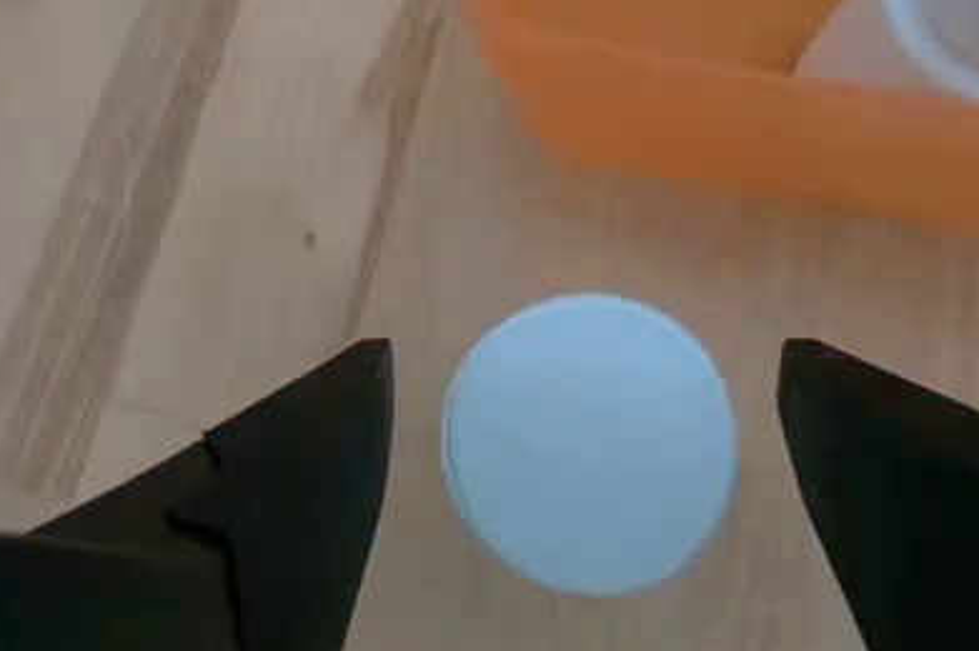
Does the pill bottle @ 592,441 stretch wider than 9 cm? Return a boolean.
False
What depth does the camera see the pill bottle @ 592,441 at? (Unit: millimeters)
101 mm.
